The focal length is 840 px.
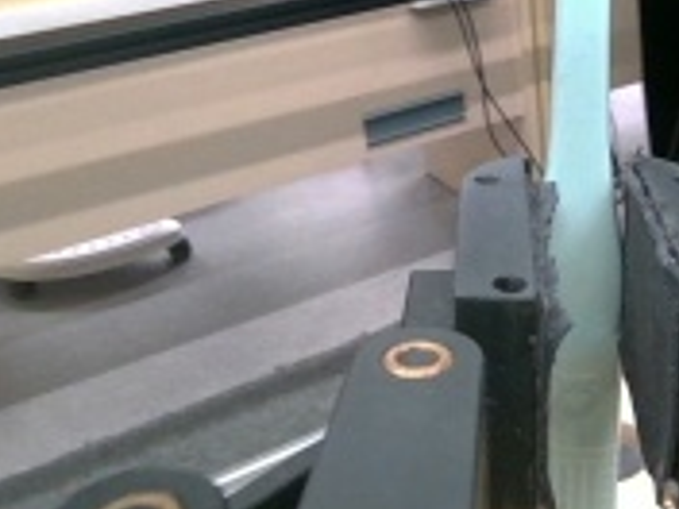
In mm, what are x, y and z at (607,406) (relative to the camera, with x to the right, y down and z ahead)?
(32, 18, 97)

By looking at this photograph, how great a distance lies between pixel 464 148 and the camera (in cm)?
189.1

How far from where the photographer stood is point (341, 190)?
2216 millimetres

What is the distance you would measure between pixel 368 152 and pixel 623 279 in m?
1.485

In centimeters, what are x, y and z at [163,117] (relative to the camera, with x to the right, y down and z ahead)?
(-27.8, -22.6, 142.4)

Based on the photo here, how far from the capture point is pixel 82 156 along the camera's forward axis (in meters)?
1.411

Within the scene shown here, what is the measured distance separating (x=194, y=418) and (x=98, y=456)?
0.510 ft

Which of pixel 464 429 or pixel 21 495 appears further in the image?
pixel 21 495

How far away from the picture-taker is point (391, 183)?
2.208 metres

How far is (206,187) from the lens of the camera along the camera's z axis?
149.5 cm

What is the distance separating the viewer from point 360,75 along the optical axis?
1.495m

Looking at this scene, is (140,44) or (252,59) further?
(252,59)

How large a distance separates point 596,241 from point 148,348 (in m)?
1.683

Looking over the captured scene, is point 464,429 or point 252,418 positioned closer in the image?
point 464,429

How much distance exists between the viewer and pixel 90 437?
1.522 metres

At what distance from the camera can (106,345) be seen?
1.773m

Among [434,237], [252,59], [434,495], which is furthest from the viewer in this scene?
[434,237]

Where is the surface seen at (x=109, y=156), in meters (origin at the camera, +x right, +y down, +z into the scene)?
(-0.359, -0.162, 1.423)

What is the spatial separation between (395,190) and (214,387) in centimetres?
79.2

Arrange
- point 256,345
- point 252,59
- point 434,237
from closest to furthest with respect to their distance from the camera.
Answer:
point 252,59 < point 256,345 < point 434,237

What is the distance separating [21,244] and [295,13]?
62.5 cm

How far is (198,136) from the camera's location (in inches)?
57.27

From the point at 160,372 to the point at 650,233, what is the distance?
1.615m
